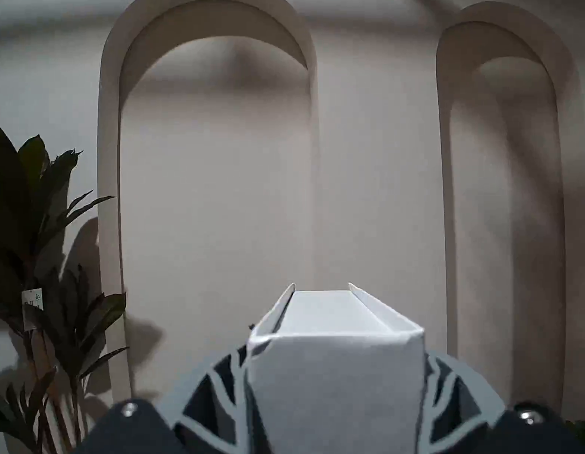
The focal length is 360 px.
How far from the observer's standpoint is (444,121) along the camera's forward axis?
1.600 metres

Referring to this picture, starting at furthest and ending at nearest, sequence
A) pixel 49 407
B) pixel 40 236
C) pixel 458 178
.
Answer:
pixel 458 178
pixel 49 407
pixel 40 236

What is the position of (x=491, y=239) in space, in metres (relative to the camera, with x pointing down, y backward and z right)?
(0.053, -1.603, 0.939)

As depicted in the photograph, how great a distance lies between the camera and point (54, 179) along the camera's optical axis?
1.077 m

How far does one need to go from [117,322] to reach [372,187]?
1.123m

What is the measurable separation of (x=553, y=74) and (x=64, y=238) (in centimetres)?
230.9

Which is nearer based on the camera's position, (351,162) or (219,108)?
(351,162)

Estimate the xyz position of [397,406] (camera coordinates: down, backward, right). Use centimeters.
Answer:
(4.8, -9.0, 2.7)

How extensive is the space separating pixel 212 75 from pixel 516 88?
145.5 cm

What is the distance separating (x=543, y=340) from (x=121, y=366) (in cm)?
194.9

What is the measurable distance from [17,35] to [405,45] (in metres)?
1.525

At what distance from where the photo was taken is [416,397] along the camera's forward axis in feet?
0.292

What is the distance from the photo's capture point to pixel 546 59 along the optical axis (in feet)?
5.269

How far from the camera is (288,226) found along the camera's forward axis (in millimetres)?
1531

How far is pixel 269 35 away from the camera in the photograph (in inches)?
60.93

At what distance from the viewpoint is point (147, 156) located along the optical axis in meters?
1.499

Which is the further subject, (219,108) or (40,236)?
(219,108)

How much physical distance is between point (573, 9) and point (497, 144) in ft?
2.683

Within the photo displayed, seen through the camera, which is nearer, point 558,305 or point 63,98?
point 63,98

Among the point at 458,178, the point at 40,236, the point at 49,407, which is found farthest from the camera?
the point at 458,178

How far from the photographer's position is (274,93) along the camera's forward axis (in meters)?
1.543

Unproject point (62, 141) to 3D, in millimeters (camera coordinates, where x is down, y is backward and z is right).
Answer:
(-304, -1280, -823)

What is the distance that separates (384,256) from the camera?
1.364 metres
